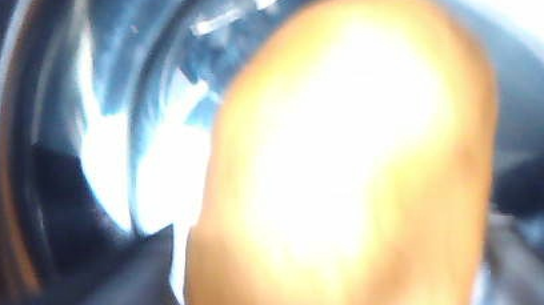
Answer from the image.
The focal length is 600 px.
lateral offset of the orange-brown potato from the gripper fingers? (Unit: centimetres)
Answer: Left by 0.1 cm.
